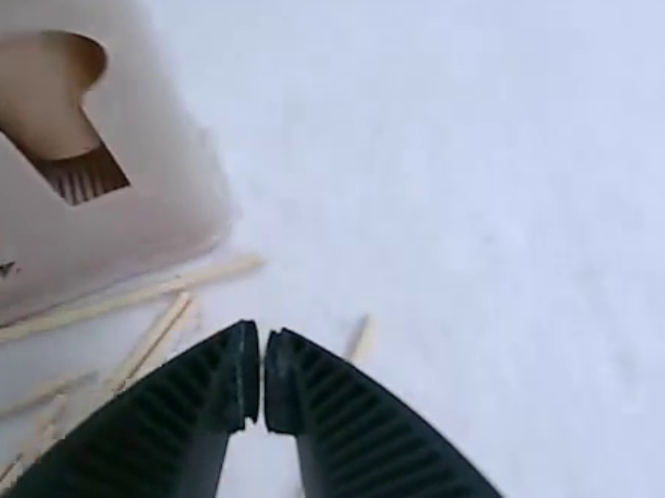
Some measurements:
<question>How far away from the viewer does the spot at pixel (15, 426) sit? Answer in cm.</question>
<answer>26.3 cm</answer>
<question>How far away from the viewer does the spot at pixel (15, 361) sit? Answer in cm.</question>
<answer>27.5 cm</answer>
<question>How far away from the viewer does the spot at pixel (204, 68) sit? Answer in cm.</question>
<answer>33.4 cm</answer>
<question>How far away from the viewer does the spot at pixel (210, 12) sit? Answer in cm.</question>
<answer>35.0 cm</answer>
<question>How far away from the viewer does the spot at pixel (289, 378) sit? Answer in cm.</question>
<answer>12.2 cm</answer>
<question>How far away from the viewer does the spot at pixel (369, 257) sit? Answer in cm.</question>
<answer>28.5 cm</answer>
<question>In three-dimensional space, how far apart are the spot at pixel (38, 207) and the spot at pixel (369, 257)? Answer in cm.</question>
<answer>13.1 cm</answer>
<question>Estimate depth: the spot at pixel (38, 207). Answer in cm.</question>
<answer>22.3 cm</answer>
